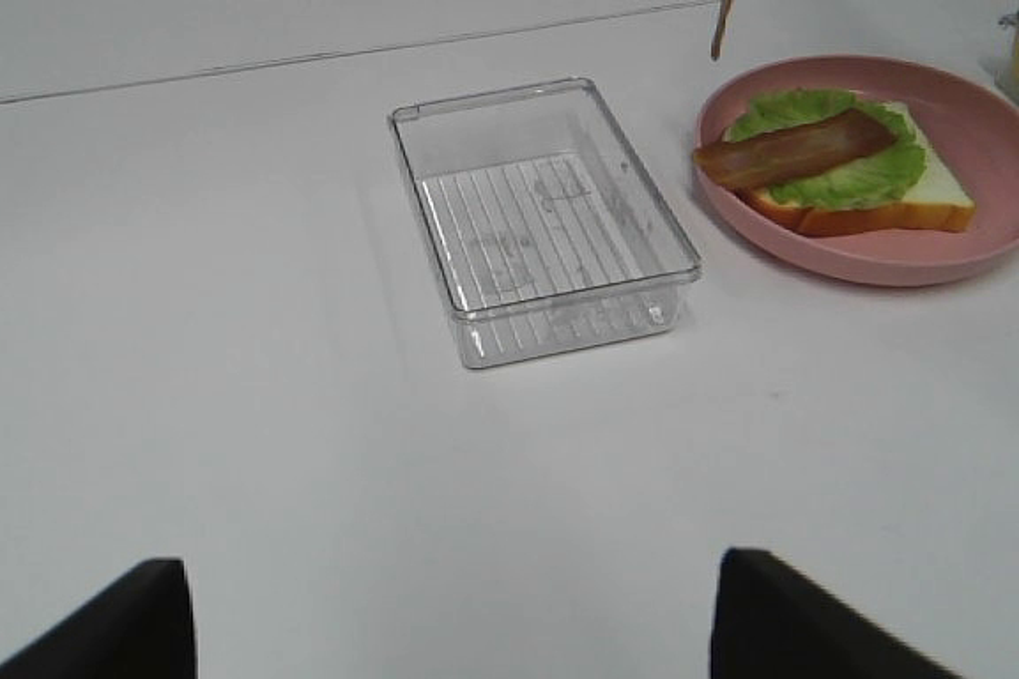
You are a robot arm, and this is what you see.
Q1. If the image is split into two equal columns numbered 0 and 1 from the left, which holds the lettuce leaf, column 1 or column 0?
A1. column 1

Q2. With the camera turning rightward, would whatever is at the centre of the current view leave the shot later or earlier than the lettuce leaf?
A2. earlier

